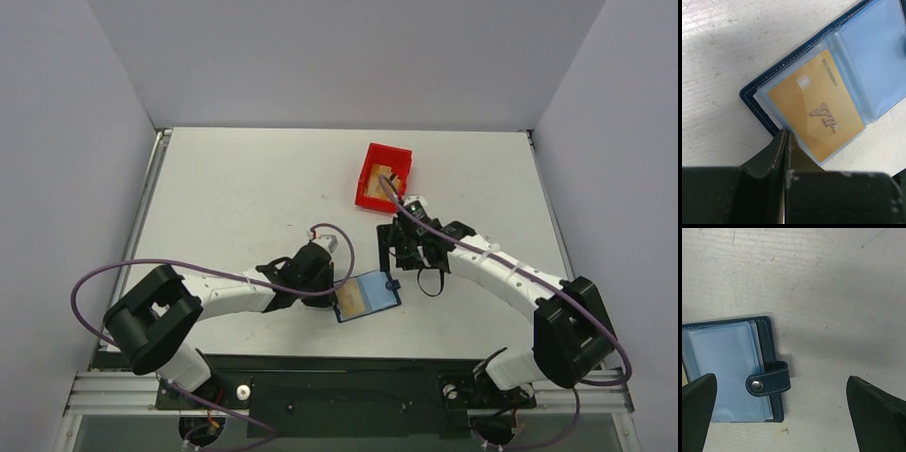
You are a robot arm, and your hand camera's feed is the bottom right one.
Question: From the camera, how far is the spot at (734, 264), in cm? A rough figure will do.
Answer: 20 centimetres

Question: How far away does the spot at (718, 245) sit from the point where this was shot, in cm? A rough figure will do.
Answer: 20 centimetres

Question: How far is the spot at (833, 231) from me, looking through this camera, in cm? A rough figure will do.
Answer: 19 centimetres

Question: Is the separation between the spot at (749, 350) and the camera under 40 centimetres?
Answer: yes

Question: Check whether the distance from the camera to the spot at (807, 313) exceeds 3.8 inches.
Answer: yes

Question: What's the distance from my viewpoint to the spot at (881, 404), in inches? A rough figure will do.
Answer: 4 inches

